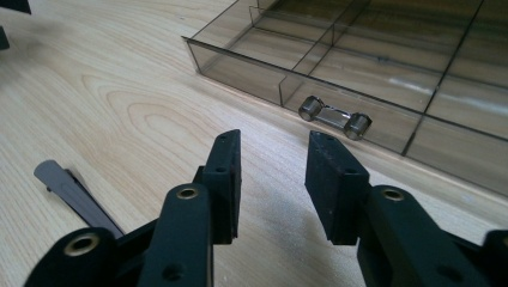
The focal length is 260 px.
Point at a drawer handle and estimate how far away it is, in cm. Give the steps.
Pixel: (334, 117)
Edges: (302, 103), (367, 131)
Size in pixels = √((367 − 302)² + (131 − 103)²) = 71 px
Real size ≈ 3.4 cm
Distance = focal length × real size / size in pixels = 260 × 3.4 / 71 = 12.5 cm
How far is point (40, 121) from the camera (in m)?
0.196
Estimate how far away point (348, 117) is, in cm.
12.6
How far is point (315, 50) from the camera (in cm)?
18.9
